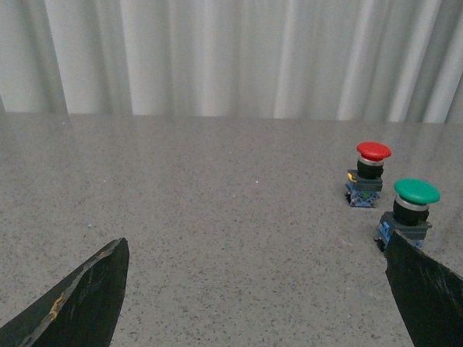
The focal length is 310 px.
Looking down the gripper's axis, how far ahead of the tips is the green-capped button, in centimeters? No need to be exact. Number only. 16
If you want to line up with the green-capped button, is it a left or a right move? right
